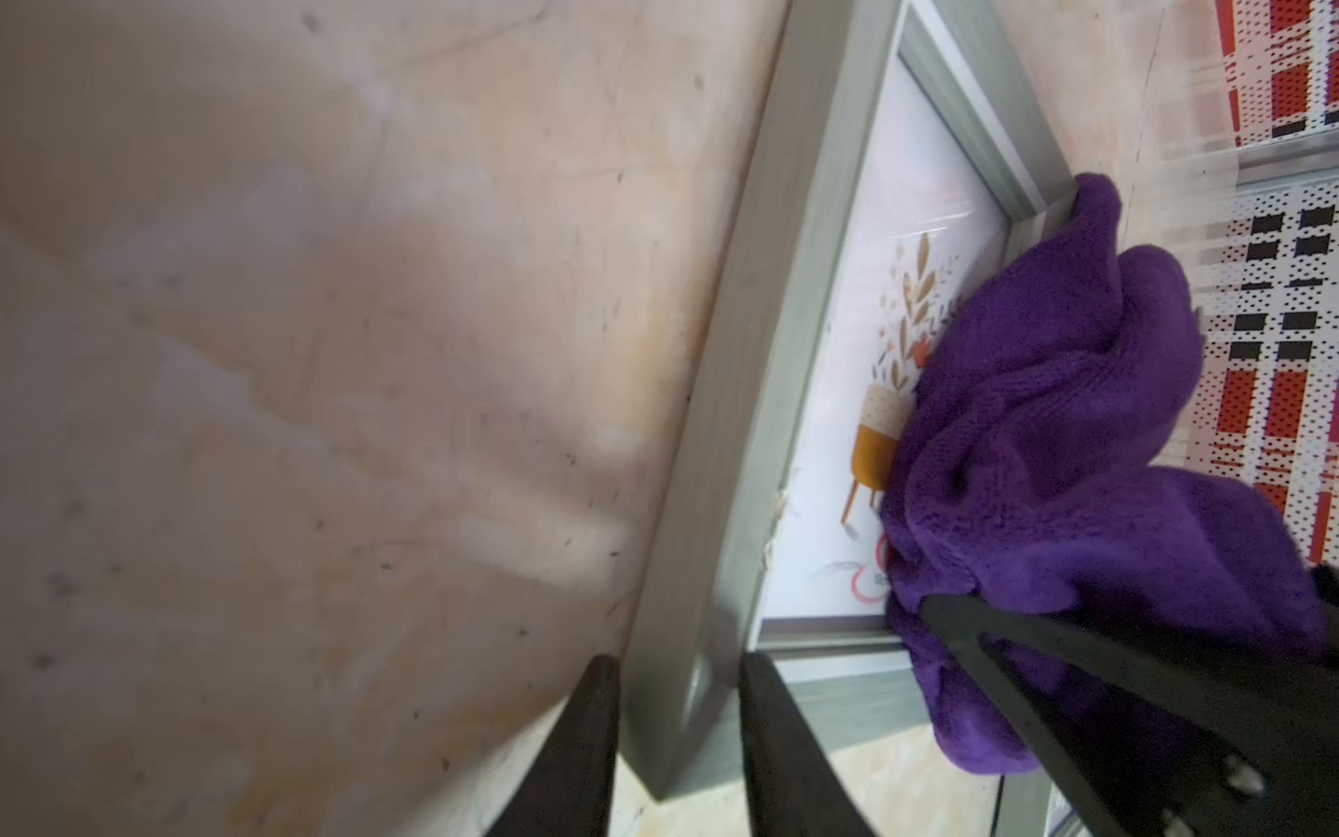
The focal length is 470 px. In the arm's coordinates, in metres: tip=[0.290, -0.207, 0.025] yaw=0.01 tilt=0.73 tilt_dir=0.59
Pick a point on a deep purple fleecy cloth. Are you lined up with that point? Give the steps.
Deep purple fleecy cloth: pixel (1029, 510)
Where the gripper would land, going straight down: (674, 678)
Gap right in the picture ≈ 0.082 m
Gap up in the picture ≈ 0.027 m
Picture right, in the arm's axes = (cos(yaw), sin(yaw)) = (cos(0.01), sin(0.01)) = (1.000, 0.010)
Picture up, in the arm's axes = (-sin(yaw), cos(yaw)) = (-0.010, 1.000)
Move = gap right · picture right + gap up · picture up = 0.082 · (1.000, 0.010) + 0.027 · (-0.010, 1.000) = (0.082, 0.028) m
New position = tip + move = (0.290, -0.207) + (0.082, 0.028) = (0.372, -0.179) m
Distance to move = √(0.082² + 0.028²) = 0.087 m
Lined up (within 0.02 m)? 0.087 ≥ 0.02, so no
